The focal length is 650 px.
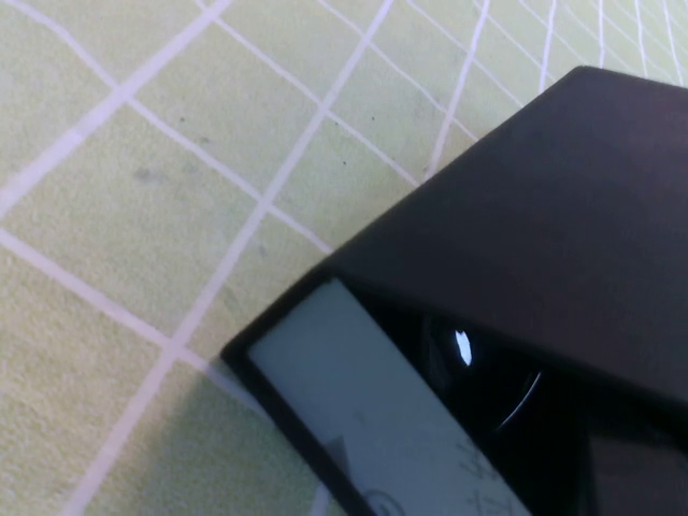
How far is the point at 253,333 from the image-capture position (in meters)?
0.116

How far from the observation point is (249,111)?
165 millimetres

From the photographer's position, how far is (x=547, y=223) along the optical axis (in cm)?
13.6

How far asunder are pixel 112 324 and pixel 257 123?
0.071 metres

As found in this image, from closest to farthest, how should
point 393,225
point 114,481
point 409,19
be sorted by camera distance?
point 114,481 < point 393,225 < point 409,19

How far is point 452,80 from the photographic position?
0.239 metres

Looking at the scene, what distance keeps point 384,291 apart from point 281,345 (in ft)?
0.068

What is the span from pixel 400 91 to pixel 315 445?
0.439ft

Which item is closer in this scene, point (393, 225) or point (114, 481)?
point (114, 481)

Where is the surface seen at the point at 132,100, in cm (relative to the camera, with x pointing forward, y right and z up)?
(14.3, -4.5, 3.7)

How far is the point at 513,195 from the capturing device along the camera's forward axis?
0.146 metres

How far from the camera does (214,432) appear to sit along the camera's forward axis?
0.380ft

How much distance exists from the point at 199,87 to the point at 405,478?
103mm

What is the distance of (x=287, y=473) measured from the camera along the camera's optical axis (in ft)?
0.394

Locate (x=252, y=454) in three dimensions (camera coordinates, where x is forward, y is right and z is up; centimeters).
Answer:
(11.8, -1.6, -3.4)

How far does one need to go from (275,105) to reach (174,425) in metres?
0.093

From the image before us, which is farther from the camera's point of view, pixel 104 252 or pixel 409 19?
pixel 409 19

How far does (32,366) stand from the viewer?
0.103 meters

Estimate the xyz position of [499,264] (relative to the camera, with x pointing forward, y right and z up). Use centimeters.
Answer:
(12.2, 3.0, 0.0)

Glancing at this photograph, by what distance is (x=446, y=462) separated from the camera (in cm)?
10.9

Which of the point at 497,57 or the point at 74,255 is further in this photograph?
the point at 497,57

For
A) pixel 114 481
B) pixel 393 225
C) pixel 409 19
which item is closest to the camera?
pixel 114 481

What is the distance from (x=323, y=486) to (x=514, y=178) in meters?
0.082
